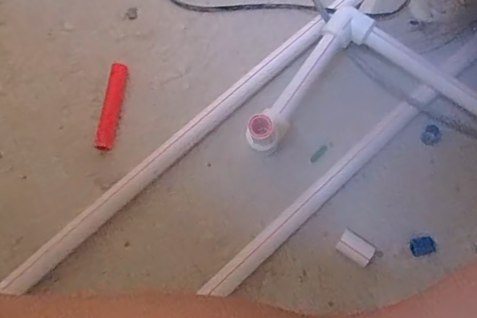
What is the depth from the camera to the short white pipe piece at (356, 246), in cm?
51.5
